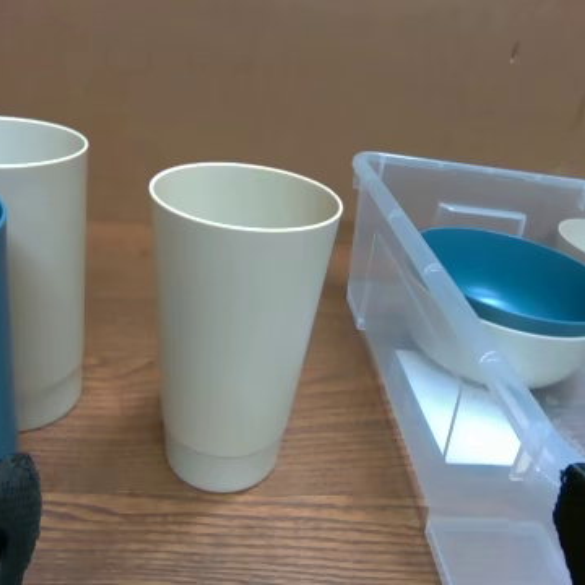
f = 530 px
Where does the blue bowl at (533, 291) sit, left or right, with respect to the gripper?
Answer: Right
What is the remaining forward travel for the fingers to reach the blue bowl at (533, 291)?
Answer: 35.6 cm
